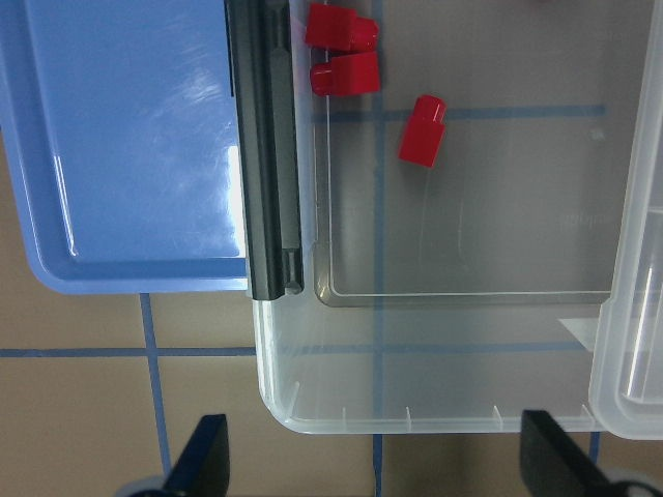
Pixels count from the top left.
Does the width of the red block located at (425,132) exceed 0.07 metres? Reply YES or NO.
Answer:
NO
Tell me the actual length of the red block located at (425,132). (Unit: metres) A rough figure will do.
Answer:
0.06
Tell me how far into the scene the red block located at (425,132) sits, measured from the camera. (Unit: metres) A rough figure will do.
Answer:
0.40
